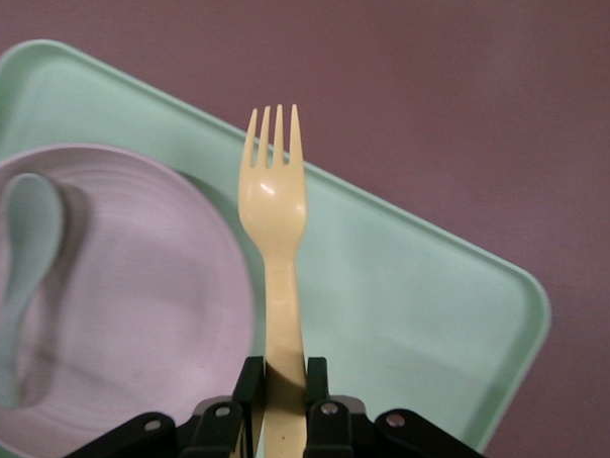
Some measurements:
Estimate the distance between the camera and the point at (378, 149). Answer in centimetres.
25 cm.
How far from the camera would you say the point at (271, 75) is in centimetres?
25 cm.
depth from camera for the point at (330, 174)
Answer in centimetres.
24 cm.
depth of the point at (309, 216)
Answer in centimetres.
25 cm.
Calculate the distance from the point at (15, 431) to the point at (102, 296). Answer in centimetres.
10 cm.
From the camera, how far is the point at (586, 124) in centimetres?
24 cm.
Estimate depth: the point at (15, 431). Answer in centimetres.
25 cm.
